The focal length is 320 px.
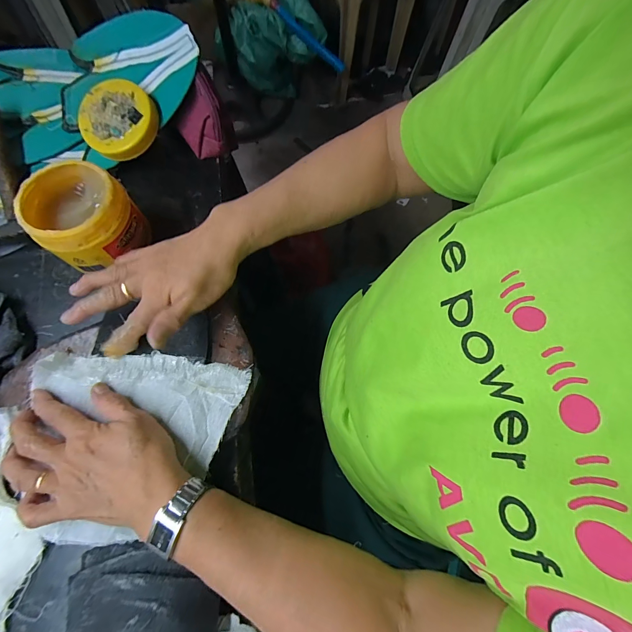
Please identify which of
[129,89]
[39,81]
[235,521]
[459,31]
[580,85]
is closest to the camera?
[580,85]

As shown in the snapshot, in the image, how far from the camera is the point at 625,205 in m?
0.134

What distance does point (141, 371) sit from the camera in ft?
1.057

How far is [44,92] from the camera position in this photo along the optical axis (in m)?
0.438

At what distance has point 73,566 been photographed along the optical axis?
0.283m

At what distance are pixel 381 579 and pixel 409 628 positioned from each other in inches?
1.20

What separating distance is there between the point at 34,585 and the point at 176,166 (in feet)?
1.526

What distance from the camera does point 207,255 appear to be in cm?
29.8

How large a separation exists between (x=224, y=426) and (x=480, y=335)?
0.231 m

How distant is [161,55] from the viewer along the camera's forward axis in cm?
40.2

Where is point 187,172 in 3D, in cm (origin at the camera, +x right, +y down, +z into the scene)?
(-17.1, -19.2, 43.3)

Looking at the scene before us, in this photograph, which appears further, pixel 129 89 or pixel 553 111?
pixel 129 89

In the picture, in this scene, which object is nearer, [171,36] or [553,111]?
[553,111]

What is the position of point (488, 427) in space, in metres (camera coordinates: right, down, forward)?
(0.104, 0.068, 0.197)

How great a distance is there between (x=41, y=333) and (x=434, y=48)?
1.595m

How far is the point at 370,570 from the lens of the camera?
244mm

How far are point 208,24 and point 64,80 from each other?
1.187 m

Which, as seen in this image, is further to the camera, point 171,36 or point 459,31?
point 459,31

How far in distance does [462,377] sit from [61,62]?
655 millimetres

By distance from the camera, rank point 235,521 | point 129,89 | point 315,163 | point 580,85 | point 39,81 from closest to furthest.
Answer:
point 580,85 → point 235,521 → point 315,163 → point 129,89 → point 39,81

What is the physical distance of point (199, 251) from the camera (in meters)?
0.300

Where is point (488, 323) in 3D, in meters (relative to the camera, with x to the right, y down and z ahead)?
(0.099, 0.004, 0.185)

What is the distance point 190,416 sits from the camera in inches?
12.04
